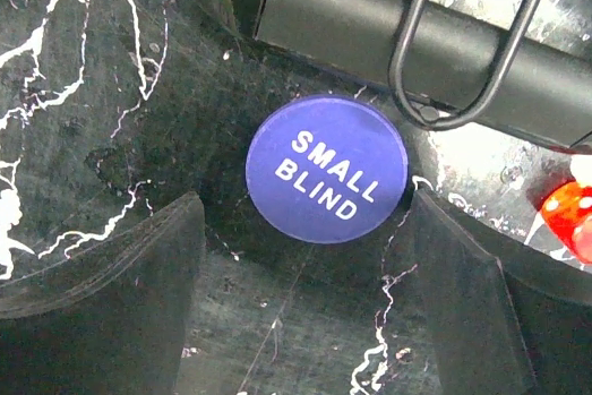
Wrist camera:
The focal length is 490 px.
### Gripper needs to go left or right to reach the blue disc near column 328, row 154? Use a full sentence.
To bring the tool in line with the blue disc near column 328, row 154, nudge it right.

